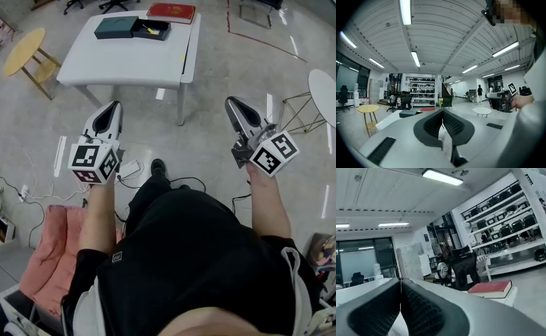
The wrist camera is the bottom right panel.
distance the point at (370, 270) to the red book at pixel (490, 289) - 511cm
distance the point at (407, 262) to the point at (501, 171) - 489cm
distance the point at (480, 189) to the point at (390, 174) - 294cm
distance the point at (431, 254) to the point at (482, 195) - 476cm
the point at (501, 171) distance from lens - 302cm
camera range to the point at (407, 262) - 529cm
